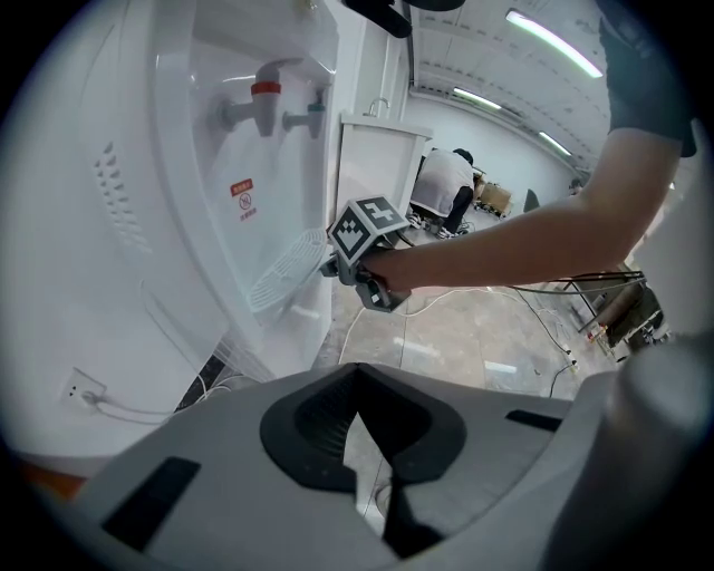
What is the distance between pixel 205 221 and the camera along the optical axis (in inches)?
3.84

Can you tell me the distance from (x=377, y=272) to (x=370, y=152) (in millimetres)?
948

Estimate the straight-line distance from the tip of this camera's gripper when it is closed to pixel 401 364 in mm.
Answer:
601

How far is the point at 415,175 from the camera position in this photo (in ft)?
2.828

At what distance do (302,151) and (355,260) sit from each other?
0.690ft

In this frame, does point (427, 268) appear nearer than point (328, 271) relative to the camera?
Yes

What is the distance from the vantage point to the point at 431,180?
1.137 metres

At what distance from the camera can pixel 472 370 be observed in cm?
60.8

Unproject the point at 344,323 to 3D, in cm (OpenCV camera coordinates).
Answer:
(-4.4, 17.9, 72.7)

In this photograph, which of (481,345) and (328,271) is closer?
(328,271)

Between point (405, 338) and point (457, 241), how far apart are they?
60.7cm

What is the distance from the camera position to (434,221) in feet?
5.032

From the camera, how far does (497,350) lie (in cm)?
68.3

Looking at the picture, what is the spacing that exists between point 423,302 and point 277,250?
2.640ft

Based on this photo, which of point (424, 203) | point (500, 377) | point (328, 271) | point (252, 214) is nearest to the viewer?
point (252, 214)

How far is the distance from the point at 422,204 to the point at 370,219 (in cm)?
133.4

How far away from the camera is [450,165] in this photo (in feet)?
3.449

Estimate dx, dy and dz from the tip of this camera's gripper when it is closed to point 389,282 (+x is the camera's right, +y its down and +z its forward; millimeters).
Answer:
(44, -54, 136)

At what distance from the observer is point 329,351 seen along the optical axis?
62.5 centimetres

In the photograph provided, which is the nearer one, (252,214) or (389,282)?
(252,214)

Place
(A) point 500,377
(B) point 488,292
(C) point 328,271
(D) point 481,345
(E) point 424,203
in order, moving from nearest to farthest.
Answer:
(C) point 328,271, (A) point 500,377, (D) point 481,345, (B) point 488,292, (E) point 424,203

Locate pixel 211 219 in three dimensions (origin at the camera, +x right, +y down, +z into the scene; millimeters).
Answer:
(-107, -48, 101)

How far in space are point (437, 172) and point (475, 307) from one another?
1030 mm

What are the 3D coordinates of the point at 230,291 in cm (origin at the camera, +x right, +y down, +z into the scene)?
(-11.9, 0.8, 14.2)

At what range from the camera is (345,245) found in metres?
0.231

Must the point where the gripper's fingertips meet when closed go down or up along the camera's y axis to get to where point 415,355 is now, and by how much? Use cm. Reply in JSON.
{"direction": "down", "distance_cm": 24.7}

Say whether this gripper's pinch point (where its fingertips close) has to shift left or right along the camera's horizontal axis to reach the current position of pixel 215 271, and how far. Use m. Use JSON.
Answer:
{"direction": "left", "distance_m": 0.124}
